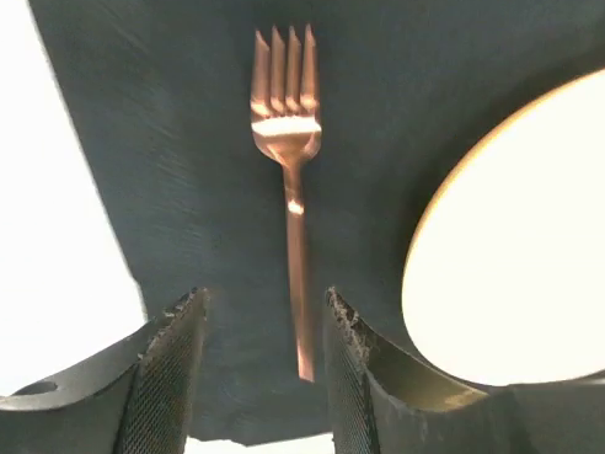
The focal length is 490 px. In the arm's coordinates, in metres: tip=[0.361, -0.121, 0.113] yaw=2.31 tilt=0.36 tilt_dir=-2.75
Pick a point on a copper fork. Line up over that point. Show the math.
Copper fork: at (287, 188)
Going straight down, the gripper lands at: (243, 174)
Gap right in the image: about 0.020 m
Gap up in the image: about -0.006 m
Image right, in the arm's axes = (cos(yaw), sin(yaw)) = (cos(2.31), sin(2.31)) = (-0.674, 0.739)
Image up, in the arm's axes = (-sin(yaw), cos(yaw)) = (-0.739, -0.674)
Move = gap right * image right + gap up * image up = 0.020 * (-0.674, 0.739) + (-0.006) * (-0.739, -0.674) = (-0.009, 0.019) m
New position = tip + move = (0.361, -0.121) + (-0.009, 0.019) = (0.352, -0.102) m
Length of the move = sqrt((-0.009)^2 + 0.019^2) = 0.021 m
Lined up already (within 0.02 m)? 0.021 >= 0.02, so no
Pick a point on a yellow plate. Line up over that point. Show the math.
Yellow plate: at (551, 239)
Going straight down, the gripper lands at: (243, 174)
Gap right in the image: about 0.168 m
Gap up in the image: about -0.044 m
Image right, in the arm's axes = (cos(yaw), sin(yaw)) = (cos(2.31), sin(2.31)) = (-0.674, 0.739)
Image up, in the arm's axes = (-sin(yaw), cos(yaw)) = (-0.739, -0.674)
Move = gap right * image right + gap up * image up = 0.168 * (-0.674, 0.739) + (-0.044) * (-0.739, -0.674) = (-0.081, 0.154) m
New position = tip + move = (0.361, -0.121) + (-0.081, 0.154) = (0.280, 0.033) m
Length of the move = sqrt((-0.081)^2 + 0.154^2) = 0.174 m
Lined up already (within 0.02 m)? 0.174 >= 0.02, so no
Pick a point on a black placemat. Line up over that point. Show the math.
Black placemat: at (171, 90)
Going straight down, the gripper lands at: (243, 174)
Gap right in the image: about -0.029 m
Gap up in the image: about 0.040 m
Image right, in the arm's axes = (cos(yaw), sin(yaw)) = (cos(2.31), sin(2.31)) = (-0.674, 0.739)
Image up, in the arm's axes = (-sin(yaw), cos(yaw)) = (-0.739, -0.674)
Move = gap right * image right + gap up * image up = -0.029 * (-0.674, 0.739) + 0.040 * (-0.739, -0.674) = (-0.010, -0.048) m
New position = tip + move = (0.361, -0.121) + (-0.010, -0.048) = (0.351, -0.169) m
Length of the move = sqrt((-0.010)^2 + (-0.048)^2) = 0.049 m
Lined up already (within 0.02 m)? 0.049 >= 0.02, so no
